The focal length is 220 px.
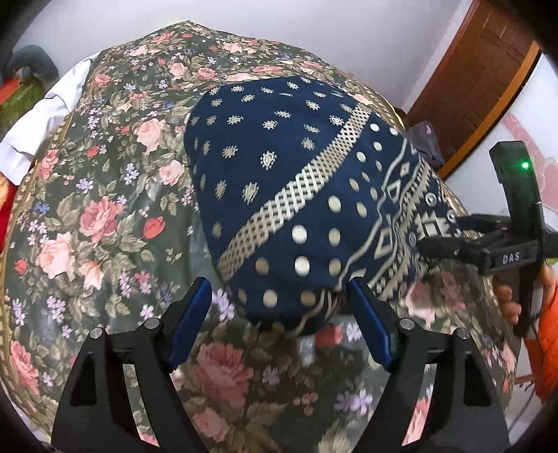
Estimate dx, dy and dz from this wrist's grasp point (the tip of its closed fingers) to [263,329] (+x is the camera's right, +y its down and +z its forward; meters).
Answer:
(-0.012, 0.047, 0.021)

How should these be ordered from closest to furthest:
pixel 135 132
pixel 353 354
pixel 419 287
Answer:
1. pixel 353 354
2. pixel 419 287
3. pixel 135 132

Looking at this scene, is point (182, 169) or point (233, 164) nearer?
point (233, 164)

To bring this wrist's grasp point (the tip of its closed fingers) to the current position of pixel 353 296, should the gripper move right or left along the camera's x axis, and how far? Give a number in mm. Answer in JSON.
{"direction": "right", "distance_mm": 38}

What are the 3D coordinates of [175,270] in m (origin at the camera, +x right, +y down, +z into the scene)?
(-0.103, 0.045, 0.191)

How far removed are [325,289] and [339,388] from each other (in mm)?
91

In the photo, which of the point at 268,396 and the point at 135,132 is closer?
the point at 268,396

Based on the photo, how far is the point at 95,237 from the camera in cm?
17.9

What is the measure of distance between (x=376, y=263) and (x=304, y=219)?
0.197 feet

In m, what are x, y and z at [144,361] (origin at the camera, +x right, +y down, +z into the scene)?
(-0.044, 0.045, 0.049)

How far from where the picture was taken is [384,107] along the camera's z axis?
39.3 centimetres

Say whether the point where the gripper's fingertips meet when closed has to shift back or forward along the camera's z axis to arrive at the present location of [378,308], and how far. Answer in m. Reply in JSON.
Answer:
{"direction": "back", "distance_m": 0.050}

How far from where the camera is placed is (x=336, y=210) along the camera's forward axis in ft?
0.386

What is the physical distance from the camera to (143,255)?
0.194 metres

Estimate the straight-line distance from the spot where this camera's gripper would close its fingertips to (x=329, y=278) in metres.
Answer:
0.034

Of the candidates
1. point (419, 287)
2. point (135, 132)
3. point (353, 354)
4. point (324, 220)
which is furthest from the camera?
point (135, 132)

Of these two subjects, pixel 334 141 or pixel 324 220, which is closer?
pixel 324 220

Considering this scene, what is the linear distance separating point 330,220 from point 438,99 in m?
2.247

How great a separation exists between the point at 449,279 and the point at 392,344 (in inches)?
8.34

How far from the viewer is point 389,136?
159 mm

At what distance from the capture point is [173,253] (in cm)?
19.9

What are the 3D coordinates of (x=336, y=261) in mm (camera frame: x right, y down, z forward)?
(32, 21, 115)

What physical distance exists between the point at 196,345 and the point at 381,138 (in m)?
0.233

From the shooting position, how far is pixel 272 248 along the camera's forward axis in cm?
11.3

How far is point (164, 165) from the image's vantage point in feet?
0.761

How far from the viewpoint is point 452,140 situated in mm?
1318

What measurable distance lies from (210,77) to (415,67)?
2.070m
